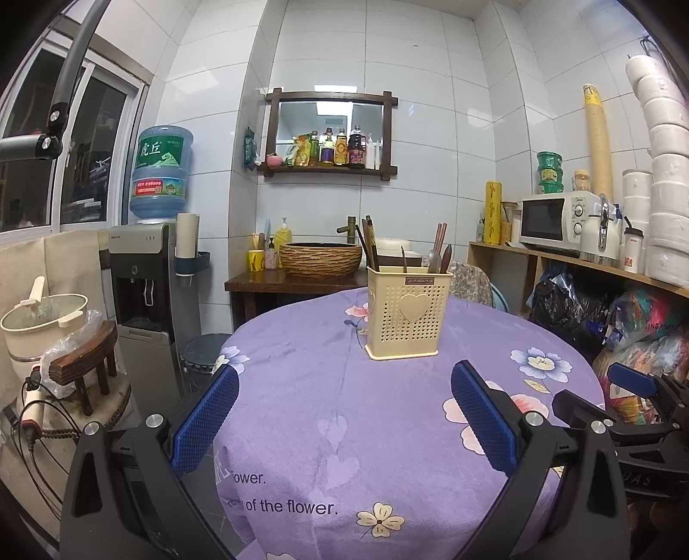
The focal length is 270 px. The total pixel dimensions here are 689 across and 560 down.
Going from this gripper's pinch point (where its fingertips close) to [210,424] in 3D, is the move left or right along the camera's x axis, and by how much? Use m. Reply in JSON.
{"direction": "left", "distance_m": 0.049}

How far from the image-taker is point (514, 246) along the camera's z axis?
3.564ft

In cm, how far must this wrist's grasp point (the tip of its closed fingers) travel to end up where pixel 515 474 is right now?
9.8

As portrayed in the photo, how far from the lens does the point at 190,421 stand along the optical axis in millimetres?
66

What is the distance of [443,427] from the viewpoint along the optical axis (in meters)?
0.274

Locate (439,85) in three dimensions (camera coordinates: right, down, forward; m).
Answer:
(0.615, -1.325, 1.262)

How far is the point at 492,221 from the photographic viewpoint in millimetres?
1268

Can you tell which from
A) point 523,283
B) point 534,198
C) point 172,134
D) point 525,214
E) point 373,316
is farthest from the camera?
point 523,283

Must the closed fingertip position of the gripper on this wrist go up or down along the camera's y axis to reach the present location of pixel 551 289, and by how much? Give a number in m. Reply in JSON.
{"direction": "up", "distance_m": 0.034}

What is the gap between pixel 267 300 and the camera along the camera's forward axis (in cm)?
120.1

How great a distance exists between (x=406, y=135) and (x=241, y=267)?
119.2cm

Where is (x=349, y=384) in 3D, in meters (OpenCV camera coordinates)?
(0.005, 0.138, 0.371)

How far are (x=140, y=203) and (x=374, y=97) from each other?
1338 mm

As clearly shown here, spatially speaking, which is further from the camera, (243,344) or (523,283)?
(523,283)

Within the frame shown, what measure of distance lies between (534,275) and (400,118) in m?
1.169

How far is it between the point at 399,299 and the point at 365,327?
18.6cm

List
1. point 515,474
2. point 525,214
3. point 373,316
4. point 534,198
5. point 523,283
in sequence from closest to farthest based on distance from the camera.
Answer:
point 515,474, point 373,316, point 534,198, point 525,214, point 523,283

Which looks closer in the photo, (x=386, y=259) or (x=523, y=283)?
(x=386, y=259)

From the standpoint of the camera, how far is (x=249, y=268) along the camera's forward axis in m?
1.308

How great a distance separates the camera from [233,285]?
3.374 feet

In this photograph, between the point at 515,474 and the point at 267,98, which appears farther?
the point at 267,98

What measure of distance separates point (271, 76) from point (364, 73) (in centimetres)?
58.8

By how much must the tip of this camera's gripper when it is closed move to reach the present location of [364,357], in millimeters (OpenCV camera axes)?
(34, 84, 323)

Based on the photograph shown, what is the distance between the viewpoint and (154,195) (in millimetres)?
769

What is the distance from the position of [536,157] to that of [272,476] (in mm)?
1657

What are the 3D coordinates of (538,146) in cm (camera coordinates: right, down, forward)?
(107.6, -79.8, 101.5)

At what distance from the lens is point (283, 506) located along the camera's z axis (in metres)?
0.177
